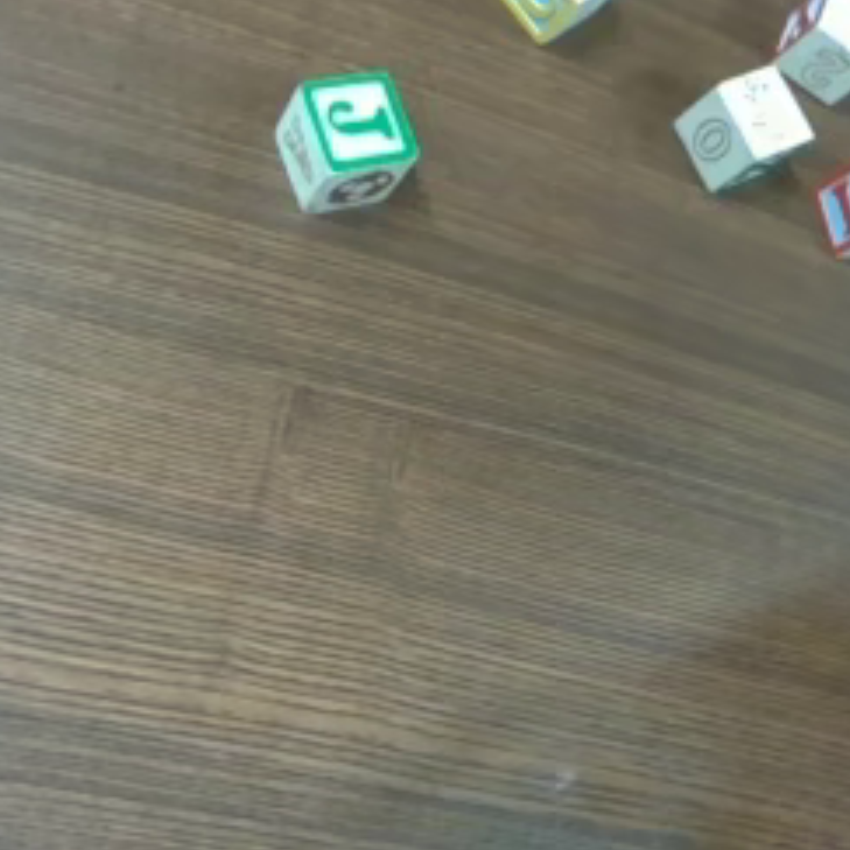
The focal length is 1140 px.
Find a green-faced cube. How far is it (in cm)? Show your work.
Location: (348, 127)
Edges: (283, 160), (406, 119)
Size in pixels = sqrt((406 - 283)^2 + (160 - 119)^2) = 130 px
Actual size ≈ 3.9 cm
Distance from the camera = focal length * actual size / size in pixels = 1140 * 3.9 / 130 = 34.2 cm
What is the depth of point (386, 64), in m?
0.377
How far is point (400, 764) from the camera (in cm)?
30.9
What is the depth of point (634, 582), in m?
0.352
